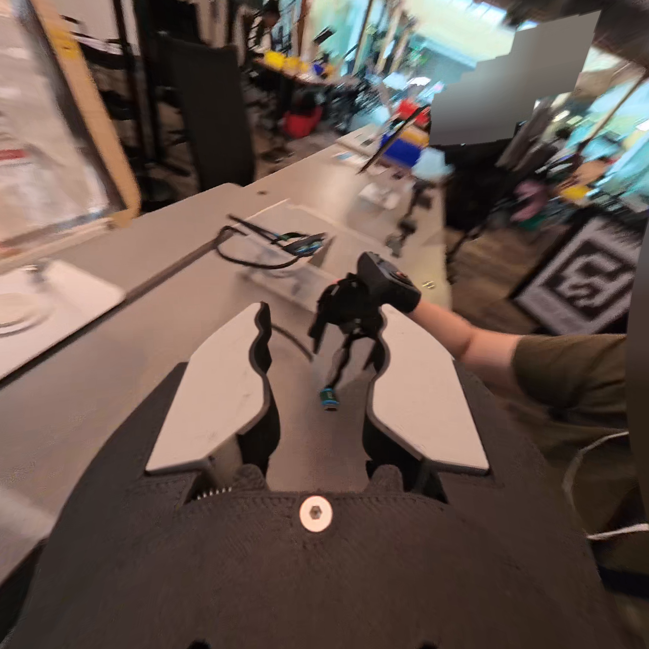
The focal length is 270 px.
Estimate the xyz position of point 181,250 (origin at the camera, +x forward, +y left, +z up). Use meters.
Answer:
(0.570, 0.300, 0.155)

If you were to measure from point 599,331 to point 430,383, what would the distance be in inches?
34.58

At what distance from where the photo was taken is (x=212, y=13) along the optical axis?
10.476ft

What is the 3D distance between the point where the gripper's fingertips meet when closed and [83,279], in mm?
493

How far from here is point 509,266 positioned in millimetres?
3135

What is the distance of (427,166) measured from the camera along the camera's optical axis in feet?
6.59

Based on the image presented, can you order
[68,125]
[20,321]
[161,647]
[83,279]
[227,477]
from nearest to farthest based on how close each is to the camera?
[161,647] < [227,477] < [68,125] < [20,321] < [83,279]

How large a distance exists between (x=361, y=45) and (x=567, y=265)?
257.06 inches

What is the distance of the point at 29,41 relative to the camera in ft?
0.86

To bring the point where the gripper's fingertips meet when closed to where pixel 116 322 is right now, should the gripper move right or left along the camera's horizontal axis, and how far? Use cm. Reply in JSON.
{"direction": "left", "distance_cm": 31.2}

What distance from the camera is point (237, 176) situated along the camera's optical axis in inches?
43.53

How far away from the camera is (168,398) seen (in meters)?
0.08

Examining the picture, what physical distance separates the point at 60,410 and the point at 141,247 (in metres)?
0.34

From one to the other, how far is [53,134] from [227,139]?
85.8 centimetres

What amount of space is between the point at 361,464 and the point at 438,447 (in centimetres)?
35.3

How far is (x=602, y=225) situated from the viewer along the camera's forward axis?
25.33 inches

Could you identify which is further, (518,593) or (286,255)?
(286,255)

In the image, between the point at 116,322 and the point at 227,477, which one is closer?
the point at 227,477

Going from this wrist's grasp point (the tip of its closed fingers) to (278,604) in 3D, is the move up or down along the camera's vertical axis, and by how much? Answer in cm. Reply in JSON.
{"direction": "down", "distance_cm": 5.0}

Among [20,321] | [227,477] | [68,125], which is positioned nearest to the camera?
[227,477]

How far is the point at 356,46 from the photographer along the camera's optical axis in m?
4.92

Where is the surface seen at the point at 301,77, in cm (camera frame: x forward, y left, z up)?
(338.1, 29.2, 306.6)

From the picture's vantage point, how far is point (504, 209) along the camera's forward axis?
4150 mm

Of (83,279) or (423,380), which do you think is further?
(83,279)

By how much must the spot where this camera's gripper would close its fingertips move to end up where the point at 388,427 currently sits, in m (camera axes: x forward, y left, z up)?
(-0.074, -0.017, -0.036)

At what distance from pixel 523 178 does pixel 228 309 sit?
6.752ft

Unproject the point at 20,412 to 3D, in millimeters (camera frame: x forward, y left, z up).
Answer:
(299, 335, -97)
